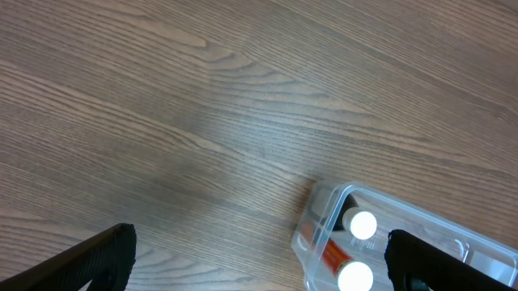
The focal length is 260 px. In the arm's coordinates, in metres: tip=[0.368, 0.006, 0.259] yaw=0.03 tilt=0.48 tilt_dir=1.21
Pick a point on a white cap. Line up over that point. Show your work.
White cap: pixel (354, 277)
Spot straight below the gripper: (221, 168)
Error right in the image ≈ 0.118 m
Error up in the image ≈ -0.092 m
Image right, in the arm's axes = (cos(yaw), sin(yaw)) = (cos(0.03), sin(0.03)) = (1.000, 0.030)
Image up, in the arm's axes = (-sin(yaw), cos(yaw)) = (-0.030, 1.000)
Move = error right · image right + error up · image up = 0.118 · (1.000, 0.030) + (-0.092) · (-0.030, 1.000) = (0.121, -0.088) m
Target = tip + move = (0.368, 0.006) + (0.121, -0.088) = (0.489, -0.082) m
Length of the move = √(0.121² + (-0.088)²) = 0.150 m
Lined up before the move (within 0.02 m)? 0.150 ≥ 0.02, so no
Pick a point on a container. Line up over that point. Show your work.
Container: pixel (337, 197)
Spot straight below the gripper: (221, 168)
Error right in the image ≈ 0.123 m
Error up in the image ≈ -0.025 m
Image right, in the arm's axes = (cos(yaw), sin(yaw)) = (cos(0.03), sin(0.03)) = (1.000, 0.030)
Image up, in the arm's axes = (-sin(yaw), cos(yaw)) = (-0.030, 1.000)
Move = error right · image right + error up · image up = 0.123 · (1.000, 0.030) + (-0.025) · (-0.030, 1.000) = (0.124, -0.021) m
Target = tip + move = (0.368, 0.006) + (0.124, -0.021) = (0.492, -0.015) m
Length of the move = √(0.124² + (-0.021)²) = 0.126 m
Lined up before the move (within 0.02 m)? 0.126 ≥ 0.02, so no
